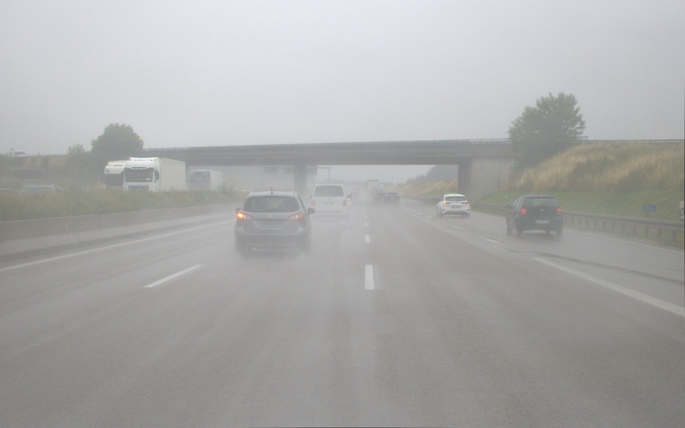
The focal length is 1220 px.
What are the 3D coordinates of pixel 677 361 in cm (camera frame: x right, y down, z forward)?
(303, 135, 1097)

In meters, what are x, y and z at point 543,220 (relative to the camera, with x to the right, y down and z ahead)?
(7.02, 0.39, 42.27)

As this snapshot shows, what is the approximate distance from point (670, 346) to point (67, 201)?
24998 millimetres

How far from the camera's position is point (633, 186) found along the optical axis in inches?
2709

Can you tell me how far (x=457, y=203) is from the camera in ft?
241

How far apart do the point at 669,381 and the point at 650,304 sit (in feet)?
22.3

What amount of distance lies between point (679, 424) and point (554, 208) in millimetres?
34745

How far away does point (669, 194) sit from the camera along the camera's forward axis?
194 ft

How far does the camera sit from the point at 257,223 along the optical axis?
88.4 ft

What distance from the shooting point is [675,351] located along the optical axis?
37.7 ft

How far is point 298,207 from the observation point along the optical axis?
27.0m

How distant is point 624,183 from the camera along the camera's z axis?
241ft

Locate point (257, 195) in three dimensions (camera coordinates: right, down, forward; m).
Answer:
(-1.83, -0.32, 26.99)

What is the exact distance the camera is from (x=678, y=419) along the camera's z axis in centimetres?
813

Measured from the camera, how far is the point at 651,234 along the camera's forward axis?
45.8 m
